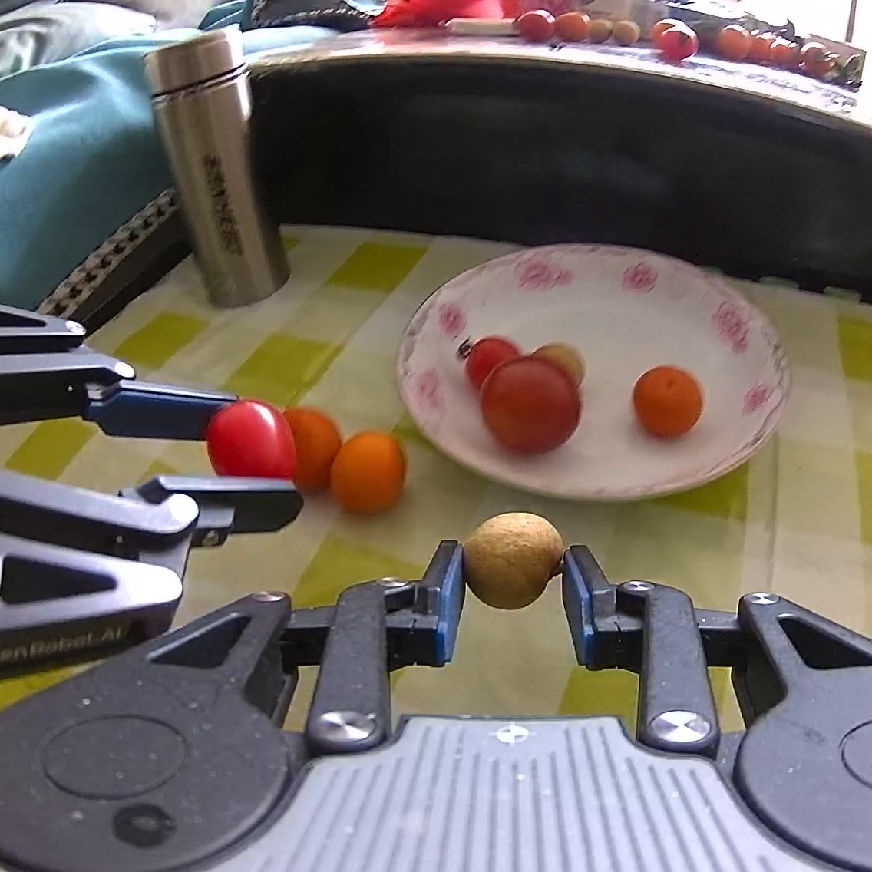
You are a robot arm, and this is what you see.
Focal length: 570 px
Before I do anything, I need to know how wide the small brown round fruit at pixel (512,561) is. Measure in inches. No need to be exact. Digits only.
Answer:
1
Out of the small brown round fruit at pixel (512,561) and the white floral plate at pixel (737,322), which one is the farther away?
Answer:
white floral plate
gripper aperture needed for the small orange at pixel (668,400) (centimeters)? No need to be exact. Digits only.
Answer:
3
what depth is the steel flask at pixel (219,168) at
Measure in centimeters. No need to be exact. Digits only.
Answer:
29
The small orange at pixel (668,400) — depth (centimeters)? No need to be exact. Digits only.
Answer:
24
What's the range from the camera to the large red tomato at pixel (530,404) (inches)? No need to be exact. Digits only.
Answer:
9
